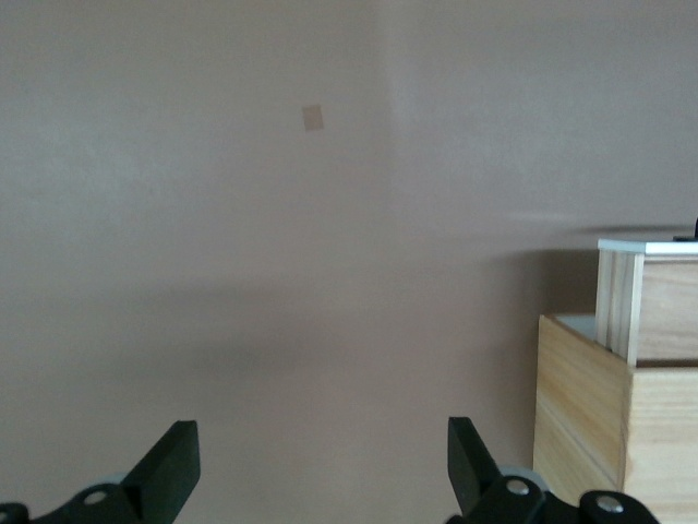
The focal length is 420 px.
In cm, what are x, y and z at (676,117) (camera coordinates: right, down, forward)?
(41.3, -19.0, 53.3)

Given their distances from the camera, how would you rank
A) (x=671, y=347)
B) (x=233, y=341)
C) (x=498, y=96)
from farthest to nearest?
(x=233, y=341) → (x=498, y=96) → (x=671, y=347)

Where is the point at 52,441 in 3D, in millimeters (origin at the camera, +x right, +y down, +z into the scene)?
(-440, 256, 615)

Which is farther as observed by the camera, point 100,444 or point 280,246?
point 100,444

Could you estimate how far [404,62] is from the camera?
0.53 meters

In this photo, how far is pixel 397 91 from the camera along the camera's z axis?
1.740 feet

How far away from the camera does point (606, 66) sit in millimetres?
521

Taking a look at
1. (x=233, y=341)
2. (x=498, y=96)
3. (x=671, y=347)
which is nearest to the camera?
(x=671, y=347)

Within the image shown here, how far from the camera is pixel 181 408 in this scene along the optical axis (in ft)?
1.97

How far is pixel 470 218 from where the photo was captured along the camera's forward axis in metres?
0.55

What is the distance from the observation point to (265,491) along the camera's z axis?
619mm

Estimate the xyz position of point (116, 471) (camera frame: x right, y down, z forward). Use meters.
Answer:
(-0.350, 0.302, 0.620)

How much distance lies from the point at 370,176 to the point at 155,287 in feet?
1.08

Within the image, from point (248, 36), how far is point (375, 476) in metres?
0.62

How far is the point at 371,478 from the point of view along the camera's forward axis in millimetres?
614

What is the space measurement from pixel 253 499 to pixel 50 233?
47.4cm

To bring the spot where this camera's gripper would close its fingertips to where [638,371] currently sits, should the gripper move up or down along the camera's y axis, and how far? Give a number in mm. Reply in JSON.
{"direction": "down", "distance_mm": 31}

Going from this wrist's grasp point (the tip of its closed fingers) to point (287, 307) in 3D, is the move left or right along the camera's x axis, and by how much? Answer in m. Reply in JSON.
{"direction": "left", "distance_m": 0.078}

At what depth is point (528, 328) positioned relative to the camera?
0.57 meters

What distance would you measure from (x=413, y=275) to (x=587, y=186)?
0.826 ft

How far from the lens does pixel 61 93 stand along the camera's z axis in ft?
1.77

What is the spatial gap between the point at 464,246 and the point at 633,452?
286 millimetres

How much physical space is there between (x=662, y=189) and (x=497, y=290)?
248 millimetres

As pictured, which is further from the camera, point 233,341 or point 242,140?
point 233,341

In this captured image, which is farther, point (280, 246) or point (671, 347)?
point (280, 246)

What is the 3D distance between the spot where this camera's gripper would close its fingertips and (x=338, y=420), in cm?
46.4

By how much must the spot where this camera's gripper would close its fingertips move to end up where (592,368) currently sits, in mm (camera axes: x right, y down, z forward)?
(258, 42, 267)
